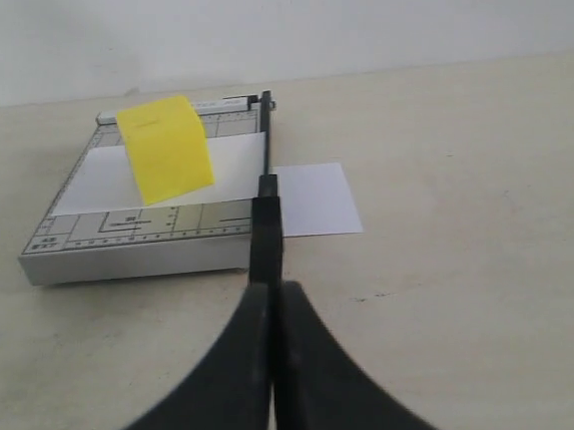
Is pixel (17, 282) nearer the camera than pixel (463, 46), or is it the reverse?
pixel (17, 282)

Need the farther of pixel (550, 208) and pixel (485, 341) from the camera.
pixel (550, 208)

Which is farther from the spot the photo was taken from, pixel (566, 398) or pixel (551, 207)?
pixel (551, 207)

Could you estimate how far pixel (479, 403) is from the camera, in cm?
28.9 cm

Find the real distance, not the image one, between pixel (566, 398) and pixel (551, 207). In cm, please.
17.4 cm

